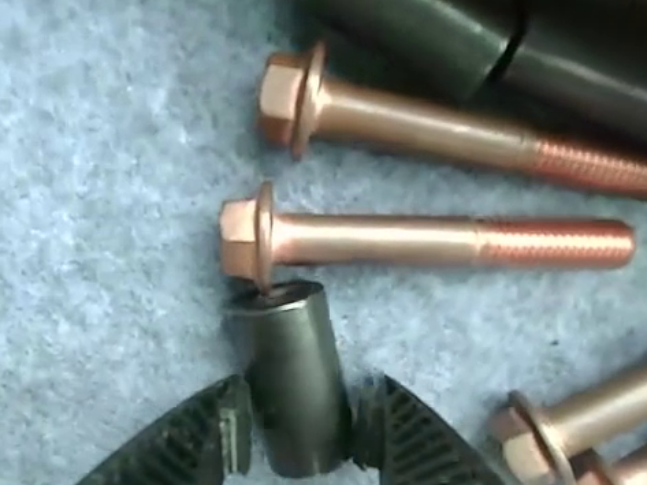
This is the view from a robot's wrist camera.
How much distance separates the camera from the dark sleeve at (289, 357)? About 4.1 inches
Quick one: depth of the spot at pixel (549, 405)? About 4.9 inches
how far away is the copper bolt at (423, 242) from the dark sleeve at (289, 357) About 1.2 inches
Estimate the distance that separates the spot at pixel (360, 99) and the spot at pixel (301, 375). About 1.9 inches
